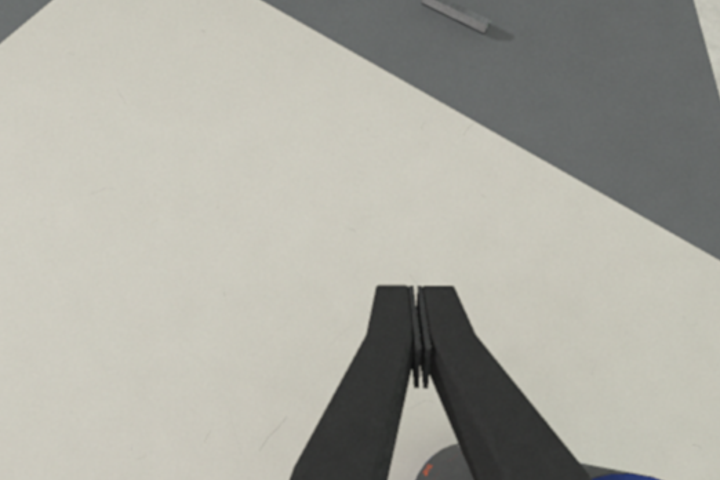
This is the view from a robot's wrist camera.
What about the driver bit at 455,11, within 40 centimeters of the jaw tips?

yes

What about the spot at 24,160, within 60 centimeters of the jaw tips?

yes

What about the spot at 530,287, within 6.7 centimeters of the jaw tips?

no

